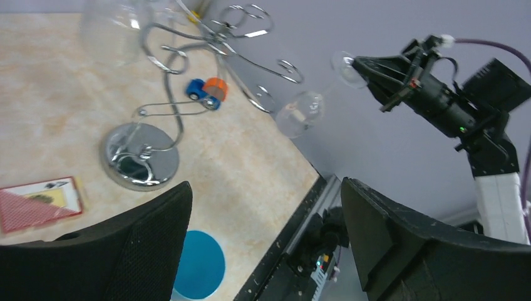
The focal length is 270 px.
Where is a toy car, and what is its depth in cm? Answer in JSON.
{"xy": [200, 89], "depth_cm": 70.4}
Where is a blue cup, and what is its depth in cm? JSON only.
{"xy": [201, 264], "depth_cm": 36.4}
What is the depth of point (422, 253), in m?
0.071
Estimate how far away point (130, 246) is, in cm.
8.0
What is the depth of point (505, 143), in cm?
38.7
